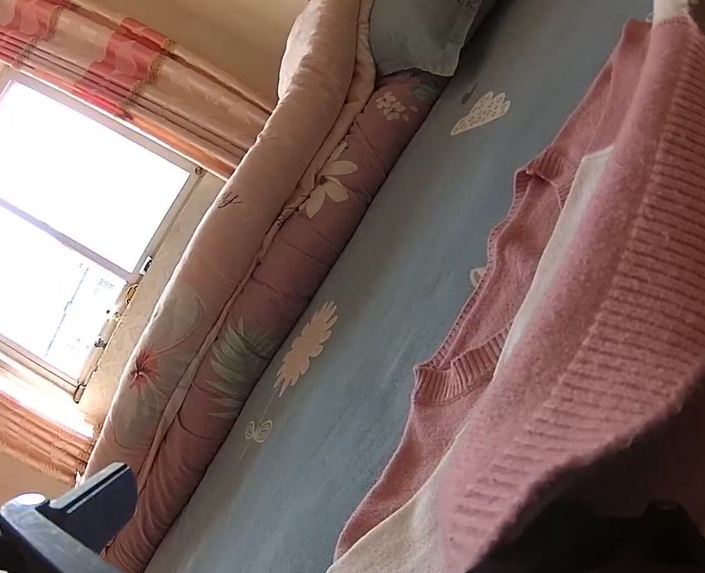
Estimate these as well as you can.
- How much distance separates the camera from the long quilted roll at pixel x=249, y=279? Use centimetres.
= 82.7
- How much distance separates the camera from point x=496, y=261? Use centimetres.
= 35.9
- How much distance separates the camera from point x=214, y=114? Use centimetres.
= 221.7
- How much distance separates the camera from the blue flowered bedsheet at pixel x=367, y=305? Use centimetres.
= 56.8
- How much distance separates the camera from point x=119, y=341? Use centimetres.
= 225.3
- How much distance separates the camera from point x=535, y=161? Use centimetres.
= 36.3
